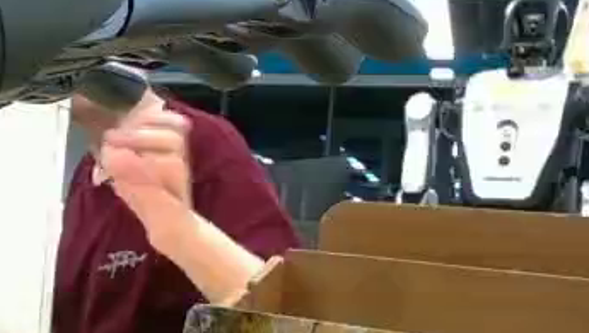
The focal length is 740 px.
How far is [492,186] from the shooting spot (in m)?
2.049

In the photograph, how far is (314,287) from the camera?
0.731ft

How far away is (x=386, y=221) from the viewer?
244mm

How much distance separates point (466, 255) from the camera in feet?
0.768

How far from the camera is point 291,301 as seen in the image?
225 mm

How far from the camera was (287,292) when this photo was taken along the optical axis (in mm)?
226
